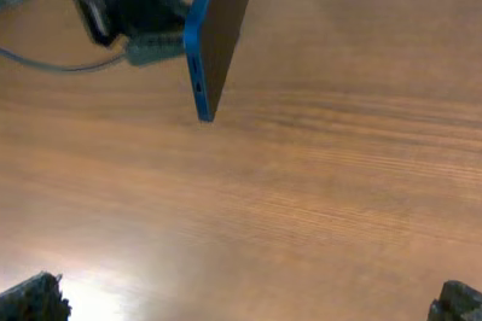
Expressed in the hand's own frame, the displacement to the phone at pixel [220, 10] is 19 millimeters left, 53 millimeters up and 168 millimeters forward.
